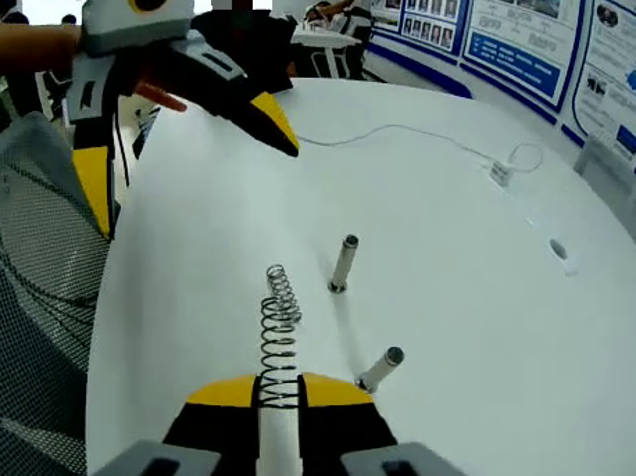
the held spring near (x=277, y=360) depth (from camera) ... 20.2 cm
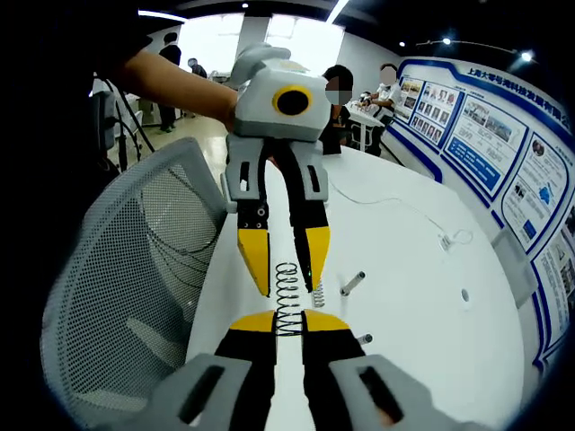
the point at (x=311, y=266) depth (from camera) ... 13.4 cm
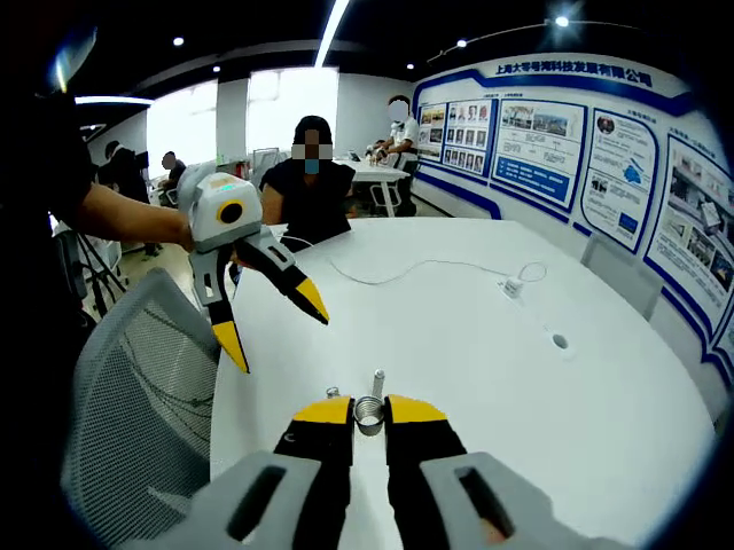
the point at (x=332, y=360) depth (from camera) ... 33.1 cm
